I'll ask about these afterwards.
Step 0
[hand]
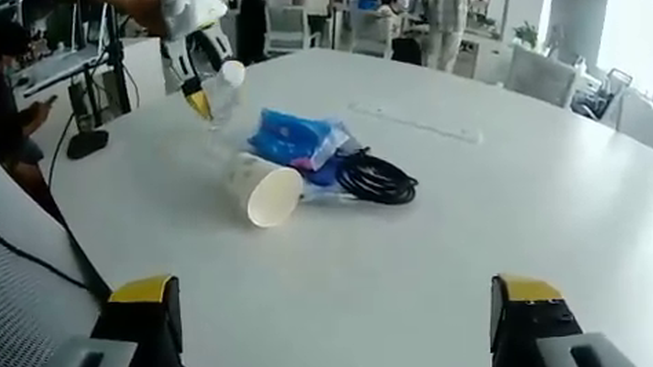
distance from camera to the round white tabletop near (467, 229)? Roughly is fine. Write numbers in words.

Thirty-three centimetres.

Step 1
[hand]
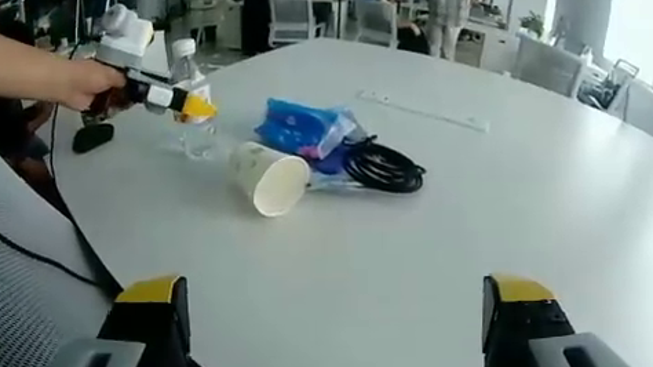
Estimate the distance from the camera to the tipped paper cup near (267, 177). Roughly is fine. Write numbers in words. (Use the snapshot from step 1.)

Thirty centimetres.

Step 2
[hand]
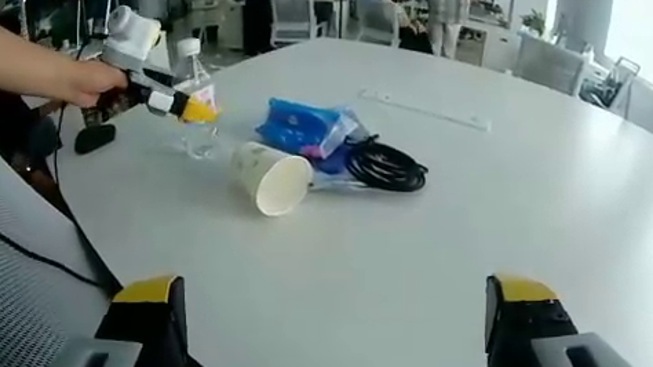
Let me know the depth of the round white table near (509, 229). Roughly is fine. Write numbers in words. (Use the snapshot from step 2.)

Thirty-one centimetres.

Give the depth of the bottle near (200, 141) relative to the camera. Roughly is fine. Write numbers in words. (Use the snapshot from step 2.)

Forty-six centimetres.

